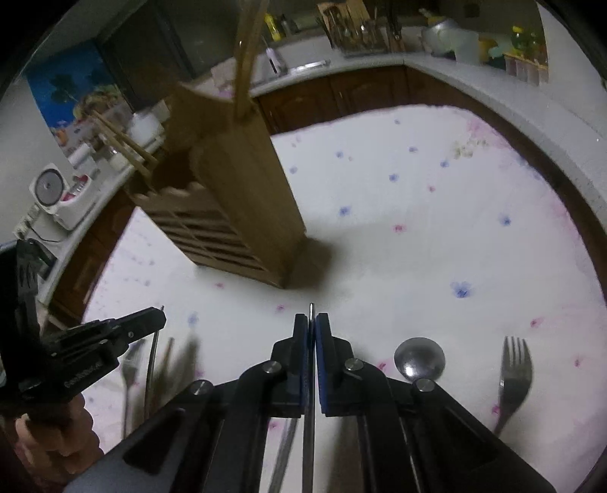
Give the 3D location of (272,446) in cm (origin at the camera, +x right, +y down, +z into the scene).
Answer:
(-2.5, 13.2, 12.5)

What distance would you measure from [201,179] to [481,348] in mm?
210

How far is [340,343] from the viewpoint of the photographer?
0.317 feet

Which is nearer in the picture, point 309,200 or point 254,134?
point 254,134

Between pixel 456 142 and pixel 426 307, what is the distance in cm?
25.8

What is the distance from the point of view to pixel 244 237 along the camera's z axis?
0.522 ft

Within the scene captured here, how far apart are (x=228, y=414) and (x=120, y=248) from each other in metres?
0.531

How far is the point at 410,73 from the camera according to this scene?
0.672 m

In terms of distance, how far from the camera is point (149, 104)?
1.407m

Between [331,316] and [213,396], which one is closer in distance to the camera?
[213,396]

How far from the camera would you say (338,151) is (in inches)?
12.59

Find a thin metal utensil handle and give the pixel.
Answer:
(311, 310)

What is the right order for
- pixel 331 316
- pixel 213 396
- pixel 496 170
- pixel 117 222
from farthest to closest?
pixel 117 222 → pixel 496 170 → pixel 331 316 → pixel 213 396

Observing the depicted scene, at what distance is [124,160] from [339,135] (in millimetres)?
1468

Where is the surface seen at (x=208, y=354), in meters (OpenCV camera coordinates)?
(-0.091, 0.085, 0.187)

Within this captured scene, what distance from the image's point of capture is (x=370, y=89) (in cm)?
83.5

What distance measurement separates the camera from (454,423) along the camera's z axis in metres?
0.048

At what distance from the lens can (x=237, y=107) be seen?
125 millimetres

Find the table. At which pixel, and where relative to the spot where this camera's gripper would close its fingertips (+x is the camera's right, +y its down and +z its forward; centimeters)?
(416, 212), offset (10.5, -8.3, 7.9)

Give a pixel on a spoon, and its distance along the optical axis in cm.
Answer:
[419,358], 13.5 cm
